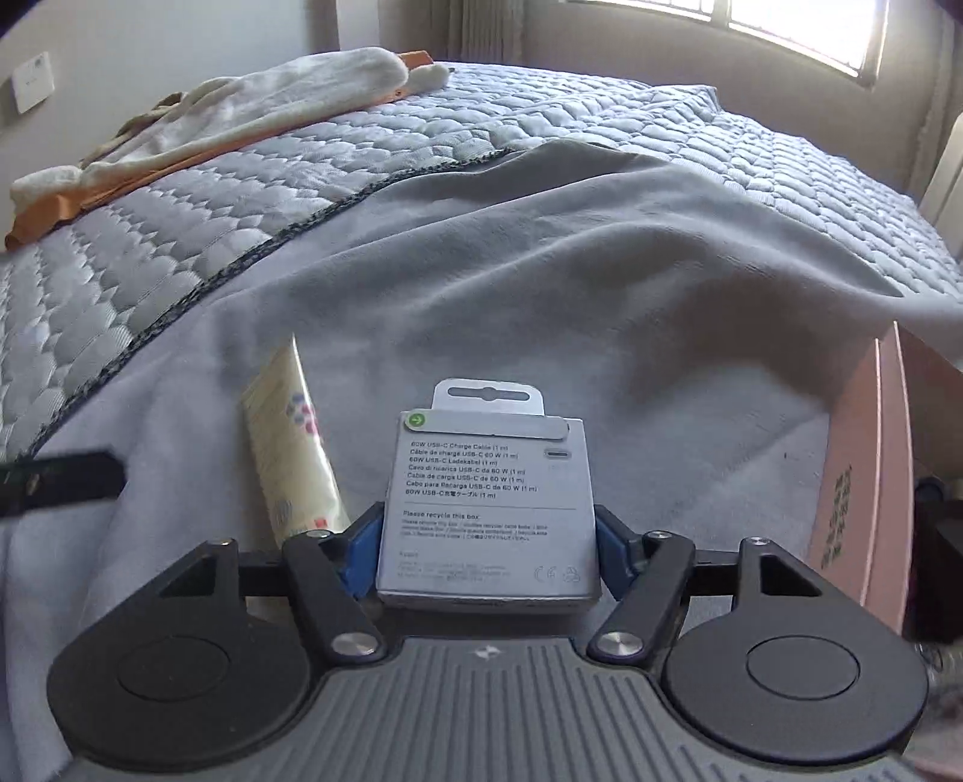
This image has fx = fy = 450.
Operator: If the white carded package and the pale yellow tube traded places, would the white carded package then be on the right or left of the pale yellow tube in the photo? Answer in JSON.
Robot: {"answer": "left"}
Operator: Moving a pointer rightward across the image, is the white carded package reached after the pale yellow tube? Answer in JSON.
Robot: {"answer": "yes"}
